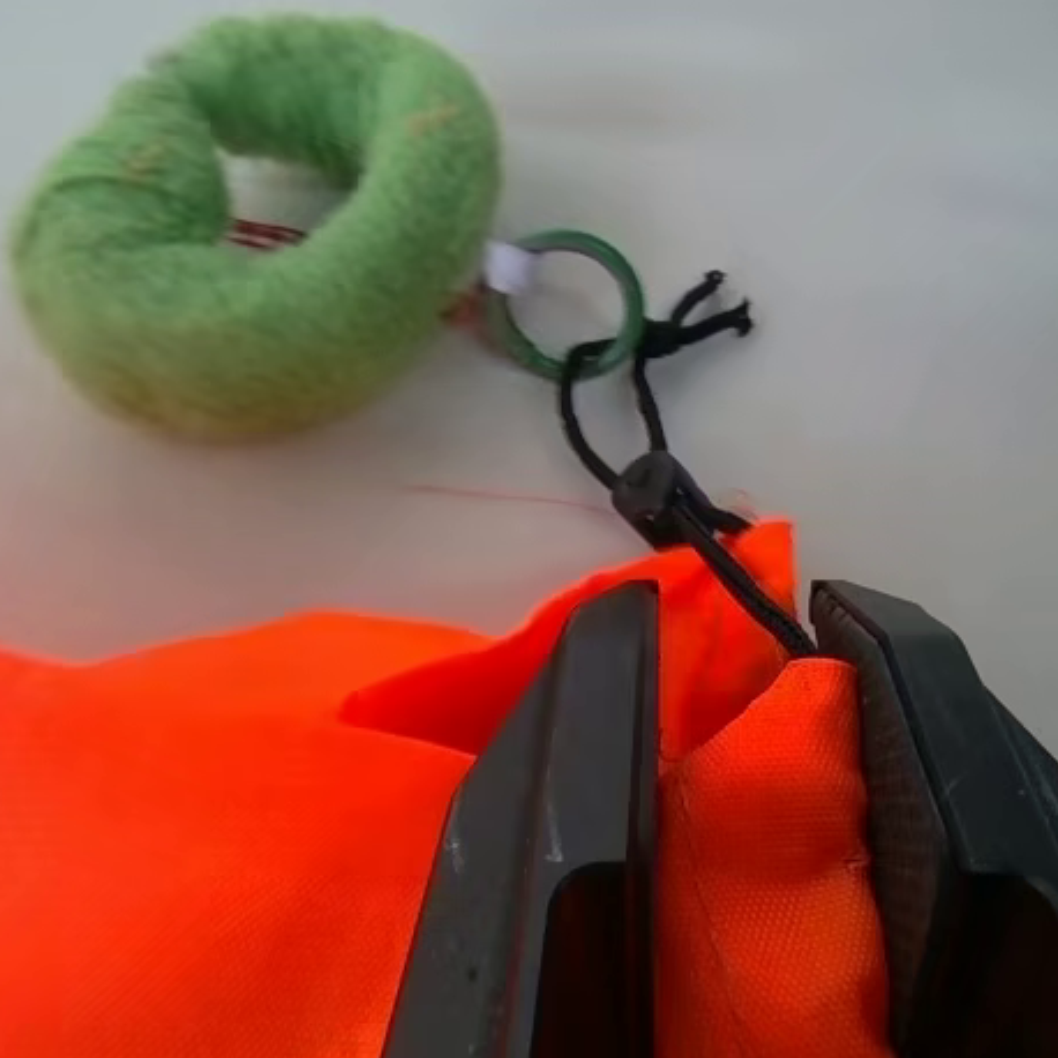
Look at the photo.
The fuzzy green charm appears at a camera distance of 11.4 cm.
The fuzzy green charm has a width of 6.7 cm.
